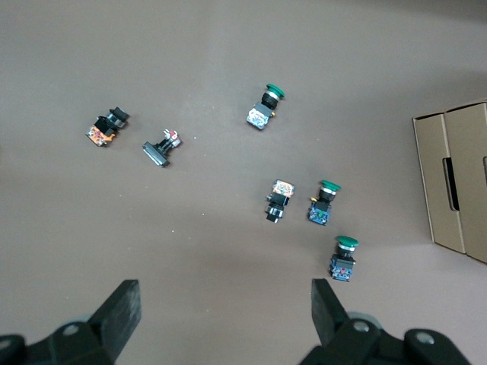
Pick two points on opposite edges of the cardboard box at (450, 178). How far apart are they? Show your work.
Actual span ≈ 23.3 cm
Opposite edges: (450, 109), (450, 248)
Span in the image = 248 - 109 = 139 px
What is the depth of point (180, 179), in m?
0.556
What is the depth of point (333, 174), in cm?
54.7
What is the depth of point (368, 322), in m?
0.105
